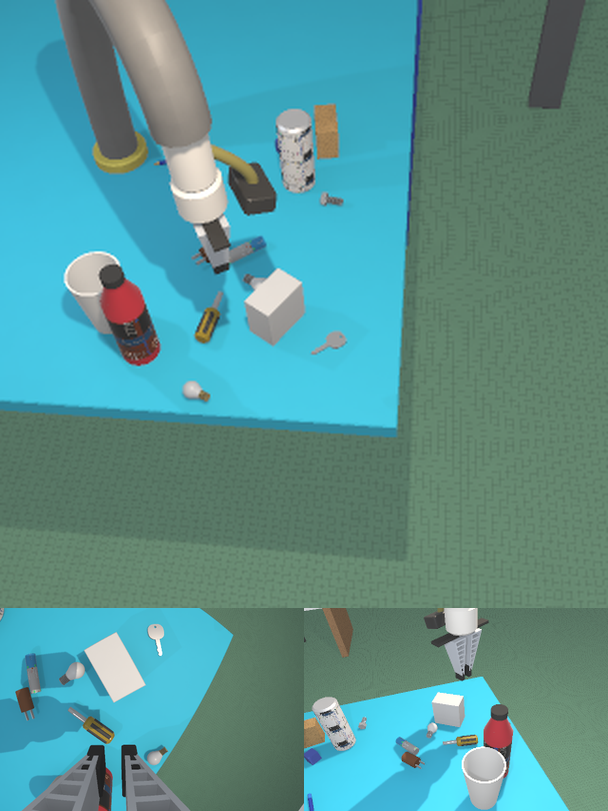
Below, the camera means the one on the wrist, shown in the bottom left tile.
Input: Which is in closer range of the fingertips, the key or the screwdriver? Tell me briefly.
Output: The screwdriver is the closer one.
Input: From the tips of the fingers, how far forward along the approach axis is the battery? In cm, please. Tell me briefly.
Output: About 14.9 centimeters, forward only.
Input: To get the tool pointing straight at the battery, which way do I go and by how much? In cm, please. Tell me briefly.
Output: Adjust 13.7 centimeters to the left and 6.1 centimeters up.
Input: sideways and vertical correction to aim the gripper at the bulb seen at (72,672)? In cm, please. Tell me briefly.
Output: It needs 6.5 centimeters to the left and 5.6 centimeters up.
